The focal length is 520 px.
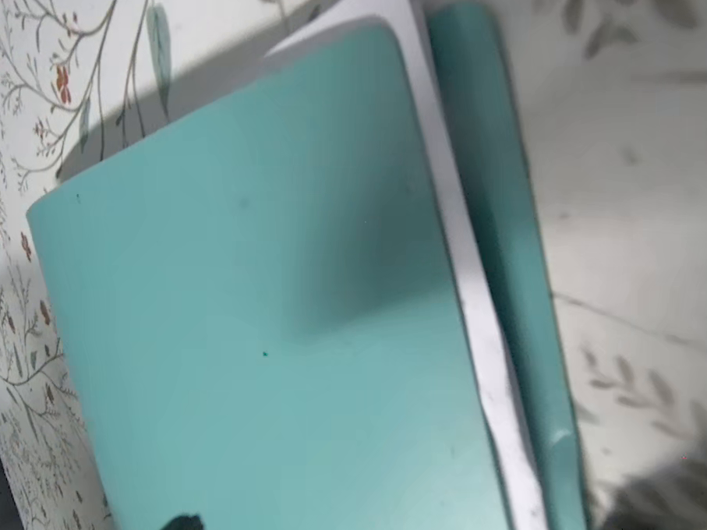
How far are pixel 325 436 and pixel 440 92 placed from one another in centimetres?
8.3

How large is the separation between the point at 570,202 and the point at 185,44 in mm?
123

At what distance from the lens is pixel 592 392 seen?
0.289 ft

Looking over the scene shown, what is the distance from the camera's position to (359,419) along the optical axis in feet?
0.41

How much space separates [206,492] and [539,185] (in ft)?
0.50

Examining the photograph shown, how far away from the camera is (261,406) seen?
0.487ft

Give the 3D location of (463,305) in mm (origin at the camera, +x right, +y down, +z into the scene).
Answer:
(21, 7, 98)

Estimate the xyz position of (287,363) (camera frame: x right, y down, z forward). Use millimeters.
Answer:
(-16, 23, 136)

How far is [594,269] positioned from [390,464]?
0.212 feet

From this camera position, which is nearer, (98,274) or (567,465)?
(567,465)

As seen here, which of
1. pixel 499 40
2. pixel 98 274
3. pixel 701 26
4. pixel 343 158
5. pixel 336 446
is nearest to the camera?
pixel 701 26

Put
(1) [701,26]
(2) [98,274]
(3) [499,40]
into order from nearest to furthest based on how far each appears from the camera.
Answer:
(1) [701,26], (3) [499,40], (2) [98,274]

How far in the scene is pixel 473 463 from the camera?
4.13 inches

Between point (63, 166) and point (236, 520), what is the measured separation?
6.88 inches

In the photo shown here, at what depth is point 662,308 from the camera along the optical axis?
0.250 ft

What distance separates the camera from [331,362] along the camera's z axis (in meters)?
0.12

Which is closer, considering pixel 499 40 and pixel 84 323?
pixel 499 40

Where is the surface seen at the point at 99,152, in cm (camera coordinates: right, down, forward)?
(-10.1, -4.3, 22.3)

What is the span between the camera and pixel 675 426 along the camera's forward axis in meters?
0.08

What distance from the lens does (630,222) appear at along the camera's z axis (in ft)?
0.25

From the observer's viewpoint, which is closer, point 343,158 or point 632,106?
point 632,106

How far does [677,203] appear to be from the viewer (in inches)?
2.80

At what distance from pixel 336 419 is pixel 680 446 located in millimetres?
75
